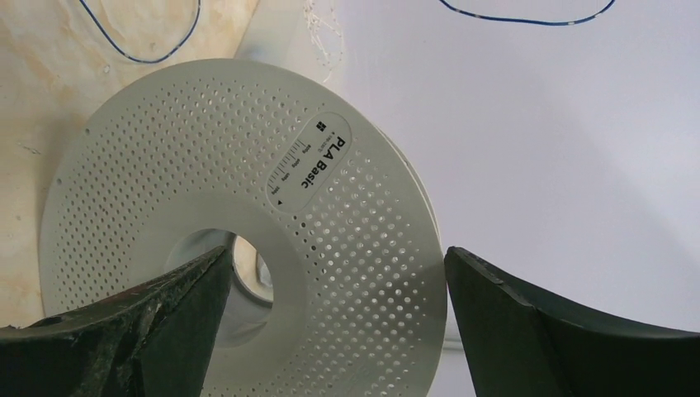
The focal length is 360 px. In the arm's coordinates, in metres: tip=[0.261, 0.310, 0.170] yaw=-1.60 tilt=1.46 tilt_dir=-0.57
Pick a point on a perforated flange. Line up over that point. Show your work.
Perforated flange: pixel (248, 215)
Where the gripper would land: (134, 249)
Offset right in the image ~ -0.009 m, after correcting for the viewing angle (in raw pixels, the point is right of the landing spot)
Offset up in the image ~ 0.015 m
Image right, in the arm's axes = (cos(yaw), sin(yaw)) = (cos(-1.60), sin(-1.60)) = (-0.029, -1.000)
Image up, in the arm's axes = (-sin(yaw), cos(yaw)) = (1.000, -0.029)
Move = offset right * image right + offset up * image up = -0.009 * (-0.029, -1.000) + 0.015 * (1.000, -0.029) = (0.015, 0.009) m
New position = tip + move = (0.261, 0.310) + (0.015, 0.009) = (0.276, 0.319) m
Distance to move = sqrt(0.015**2 + 0.009**2) = 0.017 m
Lined up before the move (within 0.02 m)? 0.017 < 0.02, so yes
